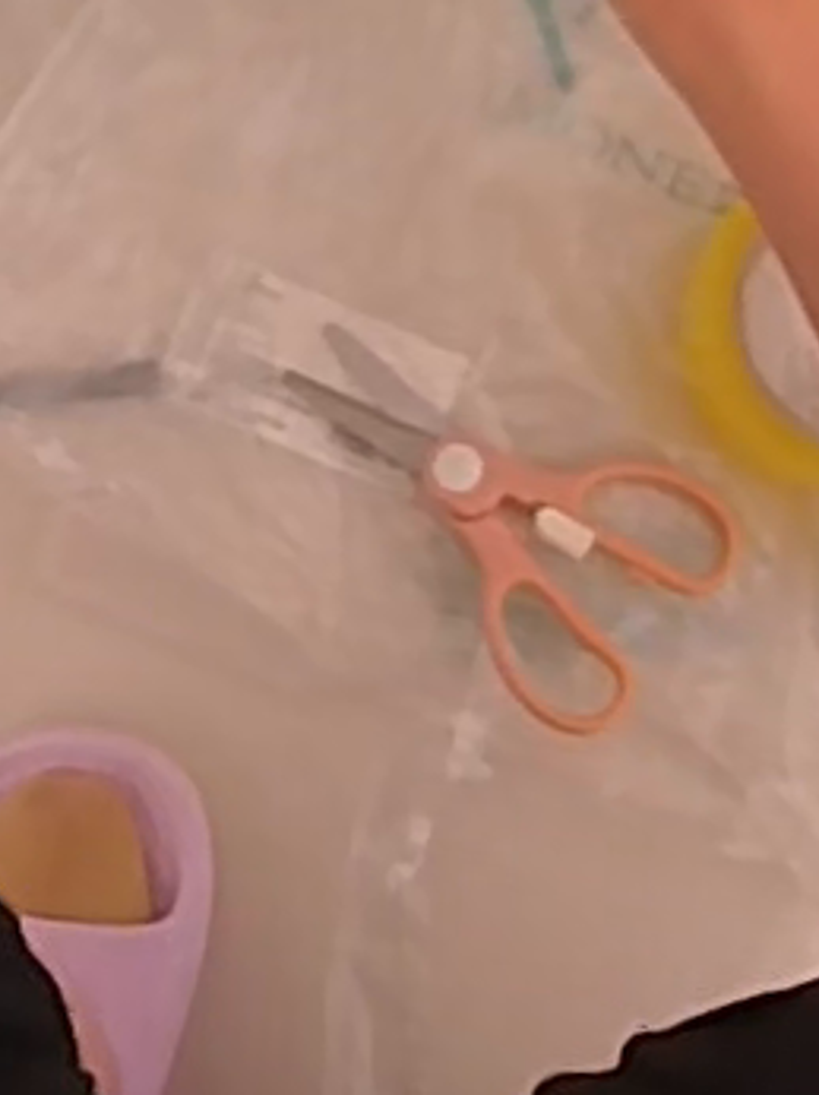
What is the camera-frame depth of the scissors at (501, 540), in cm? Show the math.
Edge pixels: (299, 375), (566, 734)
Real size across the view ≈ 13.8 cm
Apparent size = sqrt((566 - 299)^2 + (734 - 375)^2) = 447 px
Focal length ≈ 1800 px
Depth = focal length * real size / apparent size = 1800 * 13.8 / 447 = 55.6 cm
